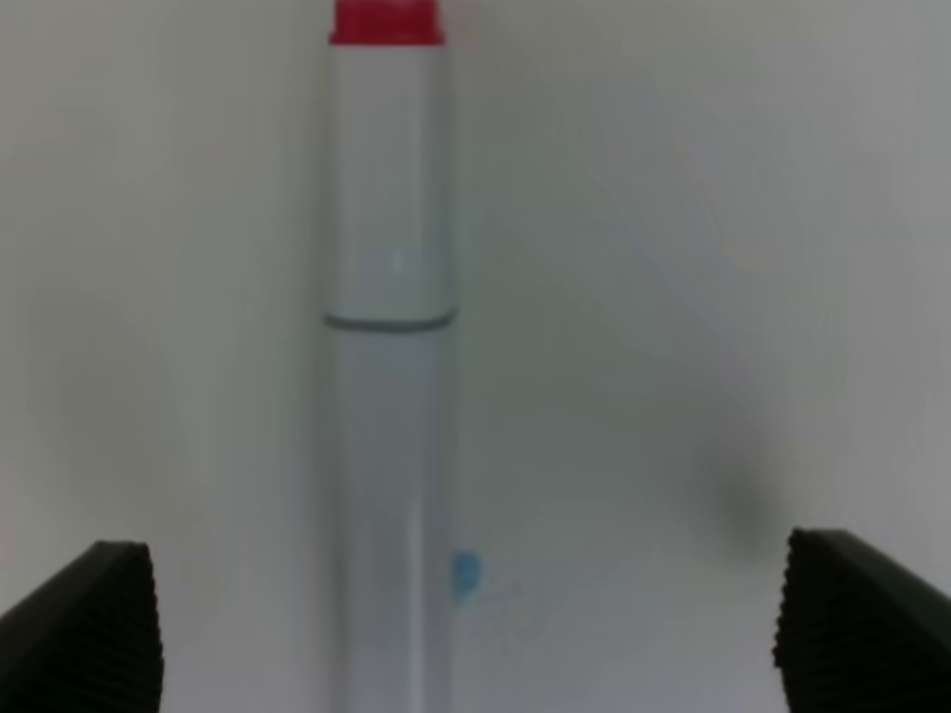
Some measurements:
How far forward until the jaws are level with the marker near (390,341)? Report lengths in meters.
0.011 meters

